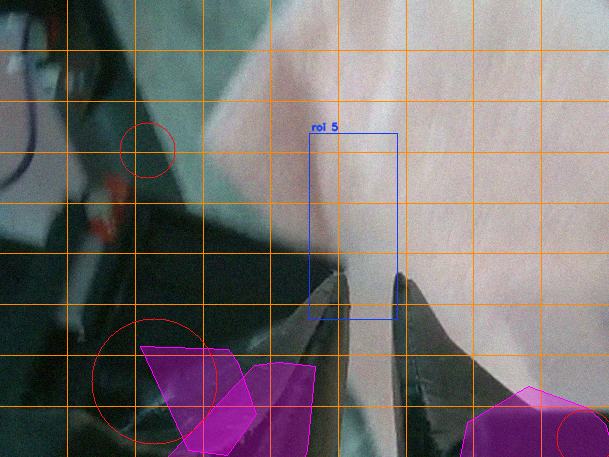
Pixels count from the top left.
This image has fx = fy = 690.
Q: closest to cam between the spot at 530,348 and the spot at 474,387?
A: Going with the spot at 474,387.
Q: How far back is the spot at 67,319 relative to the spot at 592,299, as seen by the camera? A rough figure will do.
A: It's 32 millimeters deeper.
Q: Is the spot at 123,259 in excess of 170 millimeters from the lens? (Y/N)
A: Y
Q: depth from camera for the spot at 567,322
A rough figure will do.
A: The camera is 199 millimeters from the spot at 567,322.
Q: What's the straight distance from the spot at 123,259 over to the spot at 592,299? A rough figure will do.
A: Somewhere around 148 millimeters.
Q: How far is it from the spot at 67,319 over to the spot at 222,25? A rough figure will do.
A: I'd say 161 millimeters.
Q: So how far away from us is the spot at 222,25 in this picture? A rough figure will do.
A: That's 322 millimeters.
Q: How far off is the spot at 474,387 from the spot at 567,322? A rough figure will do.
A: I'd say 127 millimeters.
